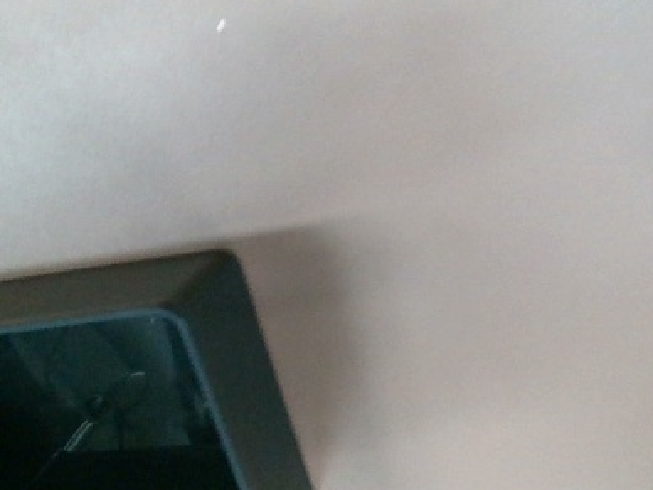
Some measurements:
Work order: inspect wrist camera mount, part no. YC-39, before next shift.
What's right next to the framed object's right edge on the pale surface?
A soft shadow falls on the pale surface next to the framed object's right edge.

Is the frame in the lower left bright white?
No, the frame in the lower left is dark, close to black.

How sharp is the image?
Soft and a bit blurry

Could you estimate how far the spot at (x=251, y=436) is from the camera? Measure in cm.
37.0 centimetres

Depth of point (x=90, y=58) from the viewer? Measure in cm.
40.5 centimetres

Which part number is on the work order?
YC-39

